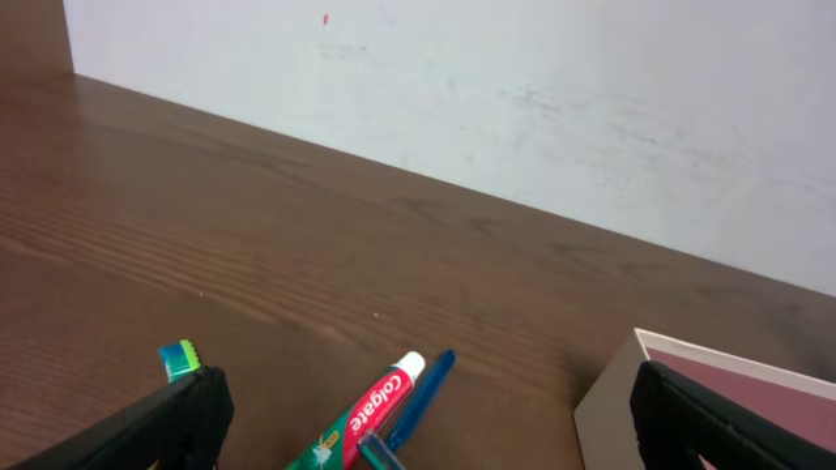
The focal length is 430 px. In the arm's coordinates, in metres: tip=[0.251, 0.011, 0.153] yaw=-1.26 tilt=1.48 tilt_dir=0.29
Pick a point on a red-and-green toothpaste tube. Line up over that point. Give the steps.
Red-and-green toothpaste tube: pixel (335, 444)
Where the gripper would land: below the picture
Gap right in the picture ≈ -0.006 m
Gap up in the picture ≈ 0.079 m
Picture right, in the arm's axes = (cos(yaw), sin(yaw)) = (cos(-1.26), sin(-1.26)) = (0.306, -0.952)
Picture up, in the arm's axes = (-sin(yaw), cos(yaw)) = (0.952, 0.306)
Move = gap right × picture right + gap up × picture up = -0.006 × (0.306, -0.952) + 0.079 × (0.952, 0.306) = (0.073, 0.030) m
Goal = tip + move = (0.251, 0.011) + (0.073, 0.030) = (0.324, 0.041) m
Distance to move = √(0.073² + 0.030²) = 0.079 m
Lined up before the move (within 0.02 m)? 0.079 ≥ 0.02, so no
